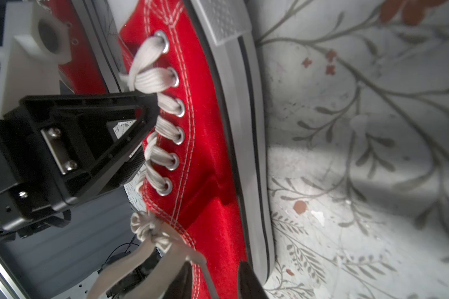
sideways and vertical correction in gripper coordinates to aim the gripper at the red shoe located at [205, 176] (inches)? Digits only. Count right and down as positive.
[-0.3, -1.2]
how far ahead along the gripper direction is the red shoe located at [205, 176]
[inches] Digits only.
1.4
